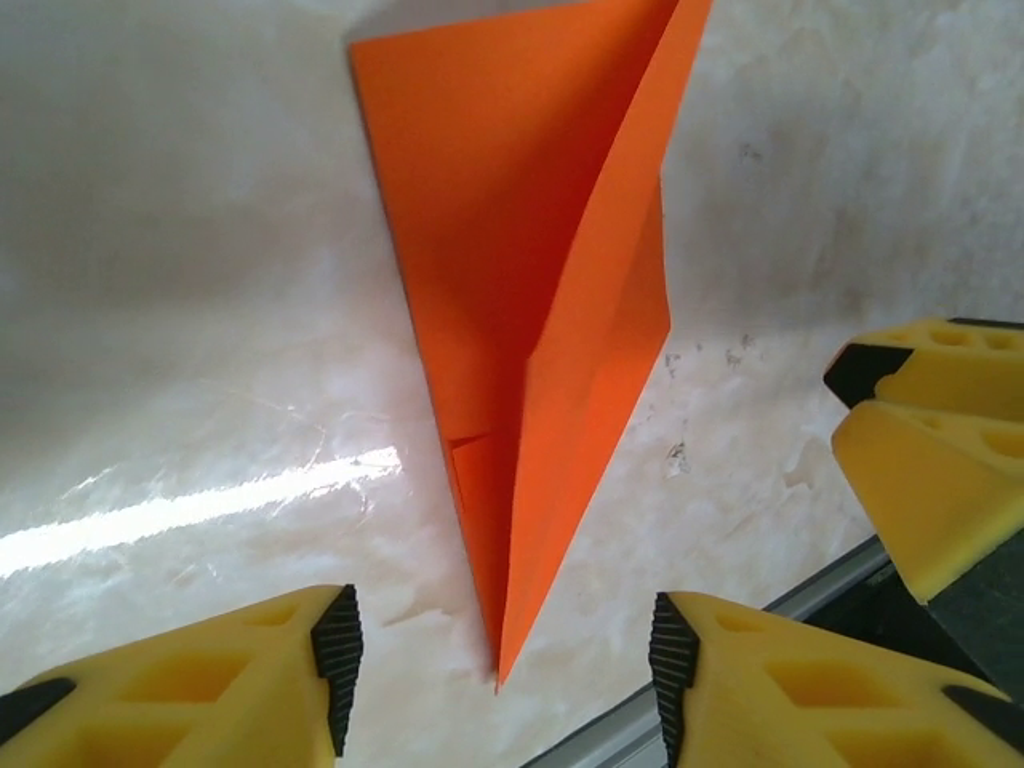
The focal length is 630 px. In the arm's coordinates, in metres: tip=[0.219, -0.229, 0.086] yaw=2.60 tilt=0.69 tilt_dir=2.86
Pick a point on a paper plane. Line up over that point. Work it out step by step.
Paper plane: at (528, 322)
Spot straight below the gripper: (311, 464)
Offset right in the picture ≈ 0.062 m
Offset up in the picture ≈ 0.028 m
Picture right, in the arm's axes = (cos(yaw), sin(yaw)) = (cos(2.60), sin(2.60)) = (-0.857, 0.516)
Picture up, in the arm's axes = (-sin(yaw), cos(yaw)) = (-0.516, -0.857)
Move = offset right * picture right + offset up * picture up = 0.062 * (-0.857, 0.516) + 0.028 * (-0.516, -0.857) = (-0.068, 0.008) m
Target = tip + move = (0.219, -0.229) + (-0.068, 0.008) = (0.151, -0.221) m
Distance to move = sqrt((-0.068)^2 + 0.008^2) = 0.068 m
Lined up already (within 0.02 m)? 0.068 >= 0.02, so no
